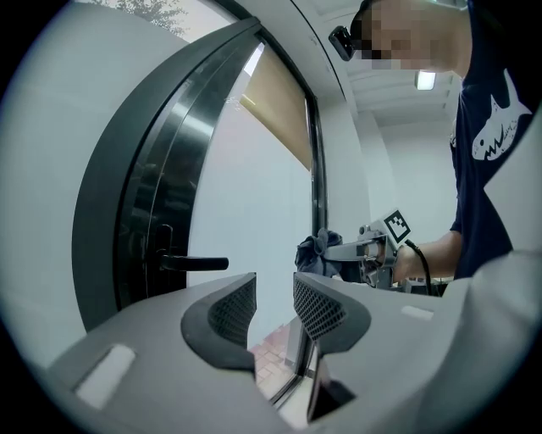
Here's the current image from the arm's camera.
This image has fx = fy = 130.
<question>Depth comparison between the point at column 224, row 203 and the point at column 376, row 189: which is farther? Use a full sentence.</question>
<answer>Of the point at column 224, row 203 and the point at column 376, row 189, the more distant from the viewpoint is the point at column 376, row 189.</answer>
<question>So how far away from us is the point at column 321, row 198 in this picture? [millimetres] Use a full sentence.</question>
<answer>The camera's distance to the point at column 321, row 198 comes out to 843 mm.</answer>
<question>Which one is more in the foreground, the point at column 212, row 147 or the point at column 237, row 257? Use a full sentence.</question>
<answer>Between the point at column 237, row 257 and the point at column 212, row 147, the nearer to the camera turns out to be the point at column 212, row 147.</answer>
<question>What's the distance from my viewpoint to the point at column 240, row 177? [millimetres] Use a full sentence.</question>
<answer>Along the camera's viewing axis, the point at column 240, row 177 is 350 mm out.</answer>
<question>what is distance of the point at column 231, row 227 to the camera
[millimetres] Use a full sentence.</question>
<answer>From the lens, the point at column 231, row 227 is about 321 mm away.</answer>
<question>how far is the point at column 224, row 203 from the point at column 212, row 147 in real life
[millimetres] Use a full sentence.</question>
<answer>The segment joining the point at column 212, row 147 and the point at column 224, row 203 has a length of 141 mm.</answer>
